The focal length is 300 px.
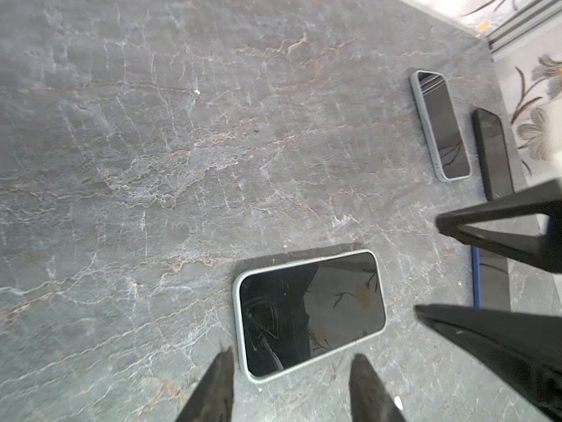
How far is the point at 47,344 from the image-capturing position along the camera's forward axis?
0.594ft

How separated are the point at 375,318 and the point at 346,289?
0.05 meters

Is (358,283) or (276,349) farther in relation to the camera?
(358,283)

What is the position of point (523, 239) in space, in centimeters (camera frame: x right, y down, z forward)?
(16.2, 1.8, 19.6)

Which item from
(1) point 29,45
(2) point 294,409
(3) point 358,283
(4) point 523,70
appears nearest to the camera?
(1) point 29,45

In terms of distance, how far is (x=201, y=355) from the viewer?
22.0cm

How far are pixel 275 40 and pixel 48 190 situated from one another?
0.23 m

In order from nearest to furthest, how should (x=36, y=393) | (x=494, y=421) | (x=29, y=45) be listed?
(x=36, y=393), (x=29, y=45), (x=494, y=421)

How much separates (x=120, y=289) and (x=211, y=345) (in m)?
0.07

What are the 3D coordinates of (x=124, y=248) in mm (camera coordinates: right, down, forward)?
(-104, 23, 207)

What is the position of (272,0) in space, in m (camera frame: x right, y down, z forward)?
(-0.009, -0.212, 0.313)

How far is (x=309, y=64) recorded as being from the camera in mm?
321

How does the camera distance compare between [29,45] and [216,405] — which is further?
[29,45]

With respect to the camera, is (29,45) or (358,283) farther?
(358,283)

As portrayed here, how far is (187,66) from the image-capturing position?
0.25 metres

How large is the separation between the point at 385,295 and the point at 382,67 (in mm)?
270

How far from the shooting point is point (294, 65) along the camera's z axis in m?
0.31

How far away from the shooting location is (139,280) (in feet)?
0.68

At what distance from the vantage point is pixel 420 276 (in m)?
0.34

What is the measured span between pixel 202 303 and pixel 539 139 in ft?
2.34

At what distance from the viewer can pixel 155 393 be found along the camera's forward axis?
7.95 inches

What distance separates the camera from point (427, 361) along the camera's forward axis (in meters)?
0.32

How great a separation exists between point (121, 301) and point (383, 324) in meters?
0.23
